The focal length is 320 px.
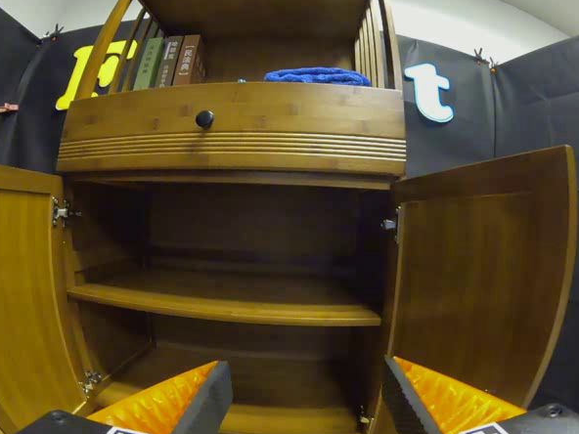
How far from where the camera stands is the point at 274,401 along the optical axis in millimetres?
574

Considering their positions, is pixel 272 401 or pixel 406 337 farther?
pixel 272 401

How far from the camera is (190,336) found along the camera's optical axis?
2.566 feet

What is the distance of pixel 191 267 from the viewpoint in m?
0.768

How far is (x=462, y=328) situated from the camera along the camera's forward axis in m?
0.251

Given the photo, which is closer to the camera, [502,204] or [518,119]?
[502,204]

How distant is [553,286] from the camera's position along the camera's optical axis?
14.9 cm

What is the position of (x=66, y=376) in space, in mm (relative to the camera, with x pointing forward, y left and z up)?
(366, 383, -301)

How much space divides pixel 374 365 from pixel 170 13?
1.025 metres

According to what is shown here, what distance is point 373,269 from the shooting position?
0.557 metres

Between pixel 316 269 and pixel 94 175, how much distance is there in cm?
57.2

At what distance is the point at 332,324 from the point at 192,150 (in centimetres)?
35.0

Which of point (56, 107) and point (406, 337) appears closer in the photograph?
point (406, 337)

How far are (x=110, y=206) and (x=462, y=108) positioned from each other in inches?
48.57

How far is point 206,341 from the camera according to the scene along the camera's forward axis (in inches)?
30.89

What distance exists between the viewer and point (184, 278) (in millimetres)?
627

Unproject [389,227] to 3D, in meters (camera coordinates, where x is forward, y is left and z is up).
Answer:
(0.433, -0.143, -0.016)

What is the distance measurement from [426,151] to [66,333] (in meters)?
1.163

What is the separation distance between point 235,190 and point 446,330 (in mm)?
627

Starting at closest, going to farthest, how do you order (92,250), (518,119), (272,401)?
(92,250), (272,401), (518,119)

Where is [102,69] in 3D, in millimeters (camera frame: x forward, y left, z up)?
(820, 641, 568)

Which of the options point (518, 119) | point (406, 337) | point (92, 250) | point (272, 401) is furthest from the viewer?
point (518, 119)

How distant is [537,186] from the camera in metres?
0.171
